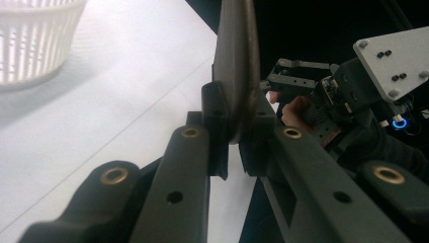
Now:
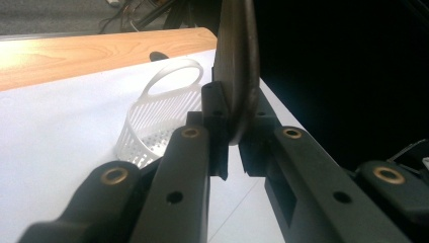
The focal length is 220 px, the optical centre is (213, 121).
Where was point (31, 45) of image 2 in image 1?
out of view
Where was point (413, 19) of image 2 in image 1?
out of view
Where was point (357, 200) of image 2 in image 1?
on the gripper
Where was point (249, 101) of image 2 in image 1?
on the gripper
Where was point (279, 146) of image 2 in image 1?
on the gripper
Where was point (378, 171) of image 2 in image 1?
on the gripper
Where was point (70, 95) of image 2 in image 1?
out of view
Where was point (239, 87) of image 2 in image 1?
on the gripper
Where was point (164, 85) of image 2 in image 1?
out of view
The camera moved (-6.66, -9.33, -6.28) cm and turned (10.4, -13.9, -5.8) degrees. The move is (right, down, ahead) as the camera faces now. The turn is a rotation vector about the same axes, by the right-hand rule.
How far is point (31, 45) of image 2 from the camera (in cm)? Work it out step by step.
In image 1: out of view, so can't triangulate
Estimated depth ≈ 33.0 cm
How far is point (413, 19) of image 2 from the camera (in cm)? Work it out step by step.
In image 1: out of view, so can't triangulate
Estimated depth ≈ 81.3 cm
